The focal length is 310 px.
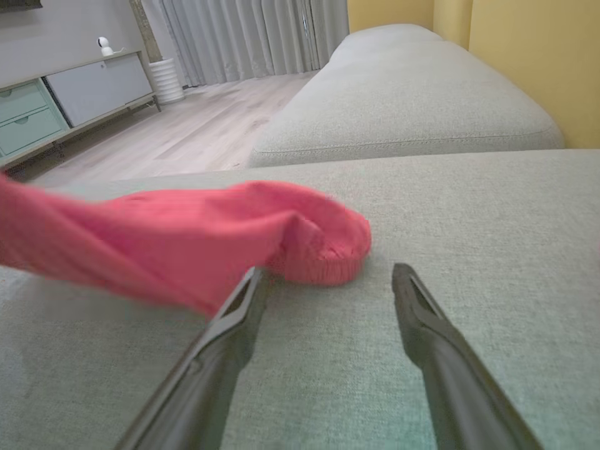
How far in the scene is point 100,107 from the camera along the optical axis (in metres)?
2.325

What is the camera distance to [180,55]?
12.142ft

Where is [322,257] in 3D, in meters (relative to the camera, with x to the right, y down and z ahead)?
(0.014, 0.020, 0.185)

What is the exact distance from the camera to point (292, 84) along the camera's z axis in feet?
9.731

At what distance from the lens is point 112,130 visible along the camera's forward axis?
265.3 cm

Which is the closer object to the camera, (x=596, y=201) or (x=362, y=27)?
(x=596, y=201)

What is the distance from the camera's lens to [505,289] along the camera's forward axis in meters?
0.162

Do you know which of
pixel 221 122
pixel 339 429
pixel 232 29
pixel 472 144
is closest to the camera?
pixel 339 429

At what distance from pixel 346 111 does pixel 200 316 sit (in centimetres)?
50.5

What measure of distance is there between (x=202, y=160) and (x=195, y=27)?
2653mm

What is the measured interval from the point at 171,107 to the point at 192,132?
1.125 meters

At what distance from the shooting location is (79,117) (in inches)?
85.09

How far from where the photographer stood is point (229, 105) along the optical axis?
2.653m

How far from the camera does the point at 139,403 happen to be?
0.152 metres

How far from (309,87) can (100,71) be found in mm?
2159

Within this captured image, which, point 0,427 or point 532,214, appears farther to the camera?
point 532,214

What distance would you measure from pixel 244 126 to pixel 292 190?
6.394 ft

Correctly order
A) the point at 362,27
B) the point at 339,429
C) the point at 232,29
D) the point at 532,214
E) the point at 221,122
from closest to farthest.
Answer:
the point at 339,429 → the point at 532,214 → the point at 221,122 → the point at 362,27 → the point at 232,29

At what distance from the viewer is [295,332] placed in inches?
6.55

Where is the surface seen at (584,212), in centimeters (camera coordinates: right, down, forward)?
(20.7, -1.0, 20.6)

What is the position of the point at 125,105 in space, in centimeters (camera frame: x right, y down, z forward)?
(-133.9, -92.0, 254.1)

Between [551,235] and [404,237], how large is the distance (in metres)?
0.097

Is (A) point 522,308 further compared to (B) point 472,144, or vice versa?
(B) point 472,144
